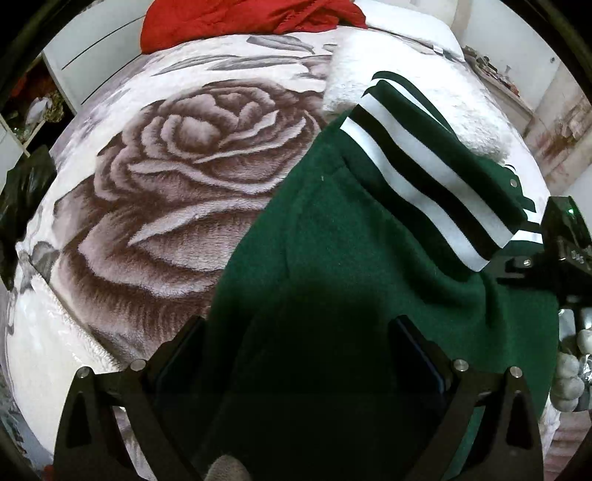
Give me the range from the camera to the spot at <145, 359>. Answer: Estimated at 0.147 m.
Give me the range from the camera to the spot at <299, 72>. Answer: Estimated at 0.338 m.
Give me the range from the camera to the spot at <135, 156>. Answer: Estimated at 0.232 m.
